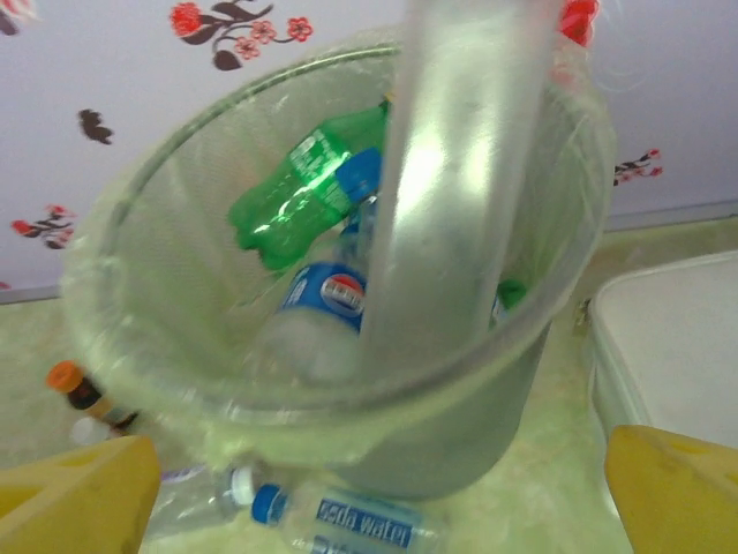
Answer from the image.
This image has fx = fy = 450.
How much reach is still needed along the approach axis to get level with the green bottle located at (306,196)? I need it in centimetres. 23.3 cm
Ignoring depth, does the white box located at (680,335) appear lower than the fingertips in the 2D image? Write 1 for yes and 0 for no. 0
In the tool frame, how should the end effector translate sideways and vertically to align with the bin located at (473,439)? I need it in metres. 0.062 m right / 0.139 m down
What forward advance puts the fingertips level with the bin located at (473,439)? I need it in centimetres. 14.6 cm
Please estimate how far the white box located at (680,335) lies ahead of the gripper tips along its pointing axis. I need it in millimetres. 213 mm
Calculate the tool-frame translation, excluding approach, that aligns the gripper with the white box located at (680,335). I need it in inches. 8.9 in right / 4.1 in down
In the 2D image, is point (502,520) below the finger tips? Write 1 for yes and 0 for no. 1
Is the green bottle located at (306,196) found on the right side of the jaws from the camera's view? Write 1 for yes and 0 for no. 0
